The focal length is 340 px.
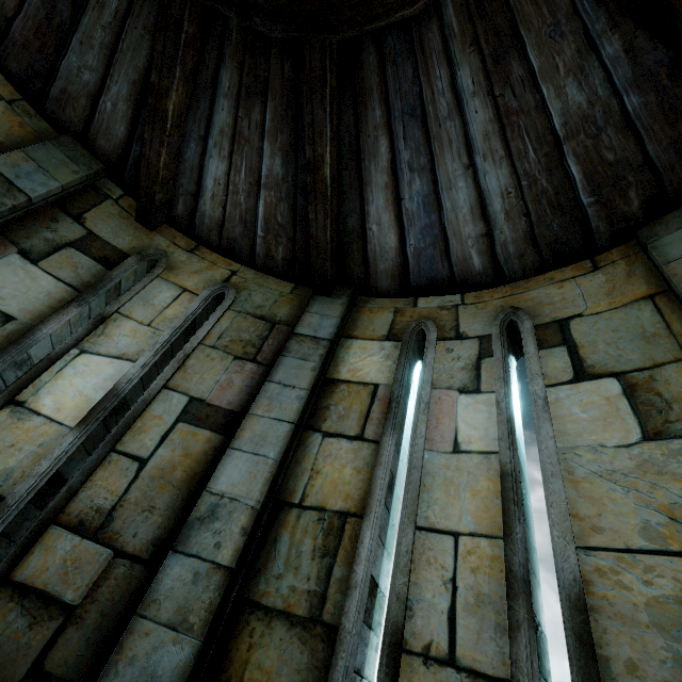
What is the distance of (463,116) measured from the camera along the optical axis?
9.60ft

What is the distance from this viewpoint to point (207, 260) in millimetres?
4562

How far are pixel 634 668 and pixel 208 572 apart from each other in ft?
7.41

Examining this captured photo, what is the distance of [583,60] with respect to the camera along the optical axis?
251 cm

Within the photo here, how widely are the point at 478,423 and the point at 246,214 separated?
3455 mm

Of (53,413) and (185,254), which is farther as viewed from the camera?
(185,254)

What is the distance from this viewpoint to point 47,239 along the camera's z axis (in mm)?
3602

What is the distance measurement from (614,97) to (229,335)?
4002mm

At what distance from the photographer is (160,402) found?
3176 millimetres

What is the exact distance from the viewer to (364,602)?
209 cm

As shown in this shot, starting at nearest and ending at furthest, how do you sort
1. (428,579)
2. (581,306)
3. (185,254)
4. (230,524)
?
(428,579) < (230,524) < (581,306) < (185,254)

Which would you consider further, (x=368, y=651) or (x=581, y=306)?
(x=581, y=306)

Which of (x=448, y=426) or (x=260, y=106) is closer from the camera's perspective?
(x=448, y=426)

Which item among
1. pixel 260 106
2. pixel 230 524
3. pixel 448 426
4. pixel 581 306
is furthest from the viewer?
pixel 260 106

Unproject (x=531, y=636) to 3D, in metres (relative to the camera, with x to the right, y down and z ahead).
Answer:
(0.97, 1.50, 1.73)

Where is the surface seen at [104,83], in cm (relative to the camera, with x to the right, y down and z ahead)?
(-246, -268, 355)

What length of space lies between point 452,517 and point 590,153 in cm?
312

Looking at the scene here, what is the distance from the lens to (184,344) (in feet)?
13.1

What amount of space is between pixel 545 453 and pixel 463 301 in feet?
6.80

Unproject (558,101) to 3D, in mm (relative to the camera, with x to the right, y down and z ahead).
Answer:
(1722, -1891, 2695)

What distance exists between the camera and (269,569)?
7.58 feet

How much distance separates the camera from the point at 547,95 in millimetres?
2688

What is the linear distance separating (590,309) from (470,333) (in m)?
1.03
